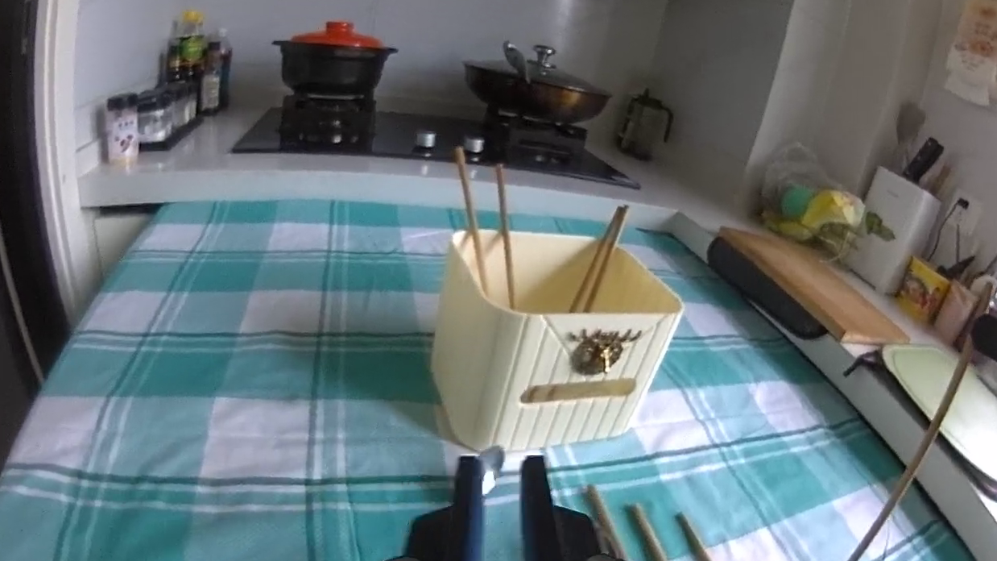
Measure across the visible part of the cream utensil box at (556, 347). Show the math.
Actual span: about 17.8 cm
Edges: (554, 444), (559, 234)
Apparent span = sqrt((559 - 554)^2 + (444 - 234)^2) = 210 px
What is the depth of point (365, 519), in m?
0.297
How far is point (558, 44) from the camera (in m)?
1.144
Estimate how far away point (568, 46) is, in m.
1.152
